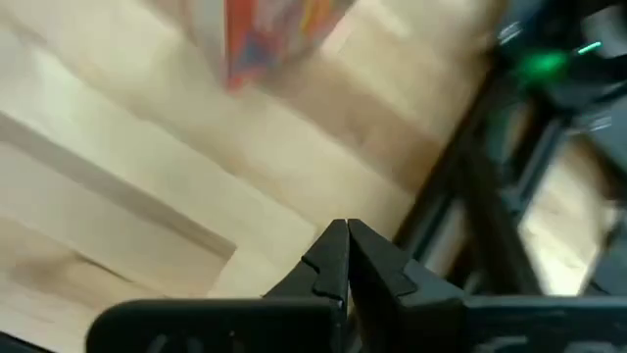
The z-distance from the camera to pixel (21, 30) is 6.2in.
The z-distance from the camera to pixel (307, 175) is 7.9in.
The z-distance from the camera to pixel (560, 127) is 8.8in.
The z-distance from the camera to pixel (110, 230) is 6.8in.
